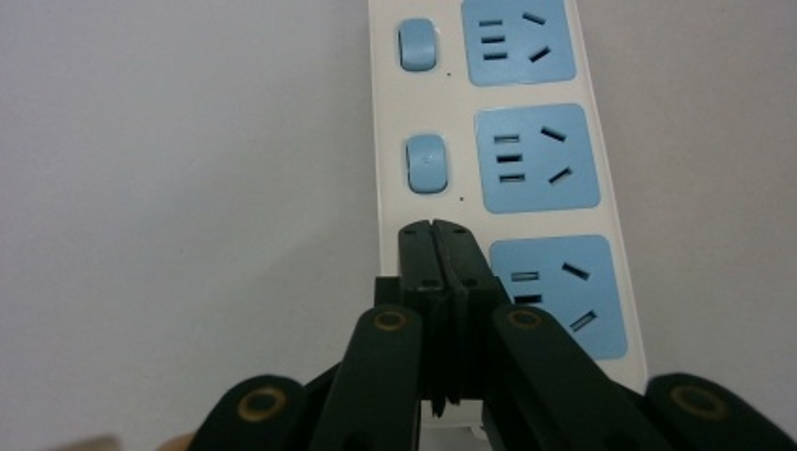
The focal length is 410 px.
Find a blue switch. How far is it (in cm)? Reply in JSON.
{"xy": [427, 168], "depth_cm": 12.5}
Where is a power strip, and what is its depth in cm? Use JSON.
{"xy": [493, 164], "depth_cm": 12.5}
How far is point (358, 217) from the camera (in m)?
0.15
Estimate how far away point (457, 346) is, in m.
0.08
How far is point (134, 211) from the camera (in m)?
0.16
